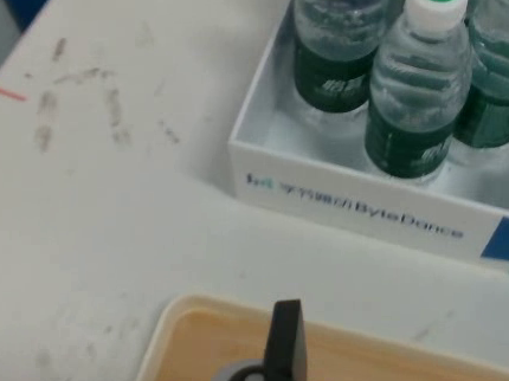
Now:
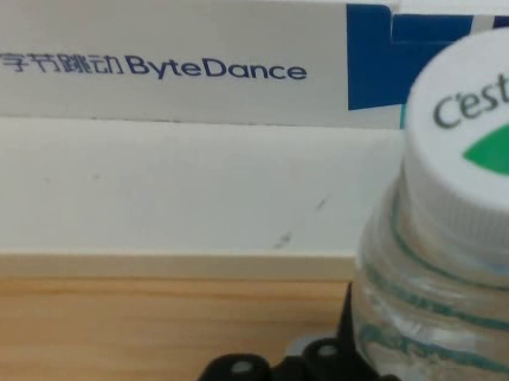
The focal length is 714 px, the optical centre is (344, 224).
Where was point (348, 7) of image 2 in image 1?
[504, 217]
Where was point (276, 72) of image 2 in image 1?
[444, 230]
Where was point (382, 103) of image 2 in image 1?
[504, 258]
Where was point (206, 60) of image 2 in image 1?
[405, 215]
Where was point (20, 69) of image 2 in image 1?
[289, 191]
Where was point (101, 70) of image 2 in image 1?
[337, 204]
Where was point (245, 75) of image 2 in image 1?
[425, 227]
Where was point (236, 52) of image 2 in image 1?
[424, 216]
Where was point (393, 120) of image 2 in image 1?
[507, 268]
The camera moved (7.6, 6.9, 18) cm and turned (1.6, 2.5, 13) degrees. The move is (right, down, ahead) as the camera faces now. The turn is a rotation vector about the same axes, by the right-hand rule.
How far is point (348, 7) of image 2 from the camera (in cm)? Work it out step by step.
Same point in image 1: (504, 217)
Lens distortion: small
With the camera's turn undone = (504, 217) rotated by (-1.6, -2.5, -13) degrees = (468, 205)
Parallax in y = 205 - 7 = 198 px
Pixels from centre = 205 - 224 = -19 px
Depth = (focal length * move down - pixels from centre * move ahead) / parallax = (714 * 6.9 - (-19) * 18) / 198 = (4926.6 - (-342)) / 198 = 5268.6 / 198 = 26.6 cm
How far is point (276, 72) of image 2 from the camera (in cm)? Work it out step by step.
Same point in image 1: (444, 230)
Lens distortion: small
With the camera's turn undone = (444, 230) rotated by (-1.6, -2.5, -13) degrees = (414, 231)
Parallax in y = 231 - 72 = 159 px
Pixels from centre = 231 - 224 = 7 px
Depth = (focal length * move down - pixels from centre * move ahead) / parallax = (714 * 6.9 - 7 * 18) / 159 = (4926.6 - 126) / 159 = 4800.6 / 159 = 30.2 cm
